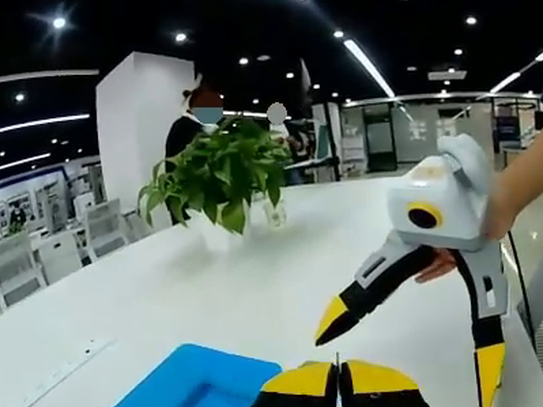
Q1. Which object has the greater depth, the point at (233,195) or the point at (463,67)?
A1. The point at (463,67)

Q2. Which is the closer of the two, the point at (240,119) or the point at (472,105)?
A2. The point at (240,119)

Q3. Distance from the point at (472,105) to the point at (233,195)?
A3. 5.71 m

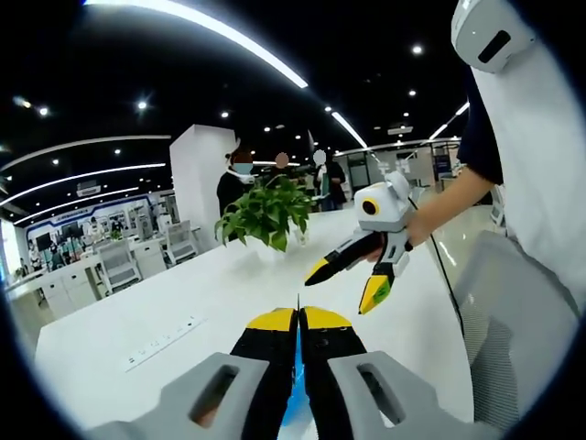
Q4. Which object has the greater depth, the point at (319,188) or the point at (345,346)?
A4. The point at (319,188)

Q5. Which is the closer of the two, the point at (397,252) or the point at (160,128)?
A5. The point at (397,252)

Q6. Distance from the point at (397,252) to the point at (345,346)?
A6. 0.20 m

